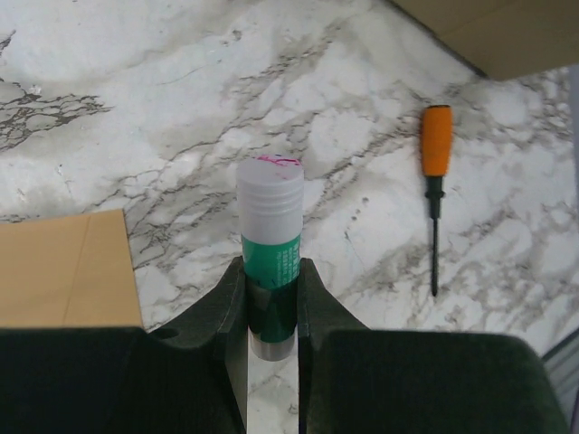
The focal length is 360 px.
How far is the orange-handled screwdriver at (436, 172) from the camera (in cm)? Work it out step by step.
Actual size ≈ 18.6 cm
Edges: (436, 106), (436, 295)
Size in pixels = 295 - 106 = 189 px
Distance from the camera = focal length · actual size / size in pixels = 360 · 18.6 / 189 = 35.4 cm
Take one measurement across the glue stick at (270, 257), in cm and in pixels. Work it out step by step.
Actual size ≈ 1.8 cm
Edges: (243, 257), (298, 257)
Size in pixels = 298 - 243 = 55 px
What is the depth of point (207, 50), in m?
0.24
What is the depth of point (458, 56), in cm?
36.4
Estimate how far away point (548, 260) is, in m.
0.47
